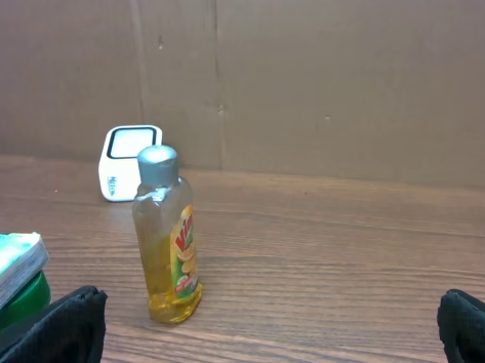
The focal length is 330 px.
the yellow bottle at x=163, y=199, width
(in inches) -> About 1.8 inches, judging by the image.
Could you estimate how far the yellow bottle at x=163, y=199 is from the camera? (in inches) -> It's about 10.6 inches away.
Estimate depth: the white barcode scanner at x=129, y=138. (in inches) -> It's roughly 21.5 inches from the lens.
